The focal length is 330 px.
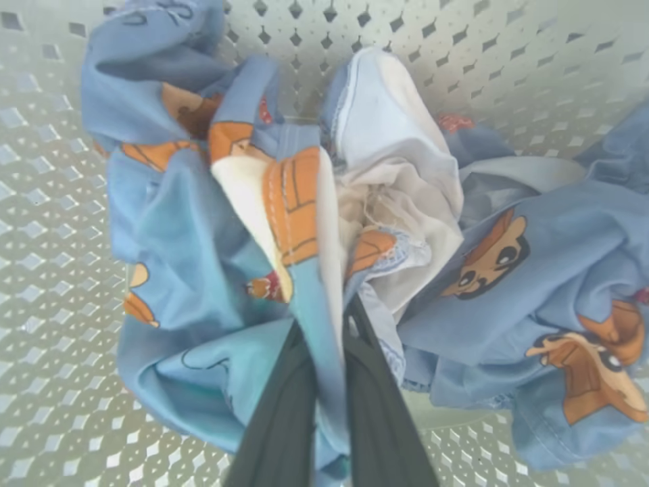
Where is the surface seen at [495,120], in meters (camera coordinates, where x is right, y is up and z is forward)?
(0.074, 0.053, 0.138)

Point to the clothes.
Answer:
[557,270]

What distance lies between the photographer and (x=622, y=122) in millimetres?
114

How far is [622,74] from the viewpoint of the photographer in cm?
9.6

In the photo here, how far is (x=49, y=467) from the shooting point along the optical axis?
0.126 metres

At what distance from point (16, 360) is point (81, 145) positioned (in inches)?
3.14

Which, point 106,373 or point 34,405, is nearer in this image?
point 34,405

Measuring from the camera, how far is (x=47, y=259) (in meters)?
0.124

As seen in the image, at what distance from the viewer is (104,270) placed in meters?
0.149

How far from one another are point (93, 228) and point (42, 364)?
0.055 m

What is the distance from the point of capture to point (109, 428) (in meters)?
0.152

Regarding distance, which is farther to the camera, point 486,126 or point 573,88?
point 486,126

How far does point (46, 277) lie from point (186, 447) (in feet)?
0.384

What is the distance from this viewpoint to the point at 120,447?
0.155 meters

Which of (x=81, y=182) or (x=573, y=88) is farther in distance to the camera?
(x=81, y=182)

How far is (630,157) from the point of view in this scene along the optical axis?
11.7 cm

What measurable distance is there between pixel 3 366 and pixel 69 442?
45 mm

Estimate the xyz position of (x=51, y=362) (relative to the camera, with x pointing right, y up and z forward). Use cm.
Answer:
(-10.4, -4.5, 12.8)
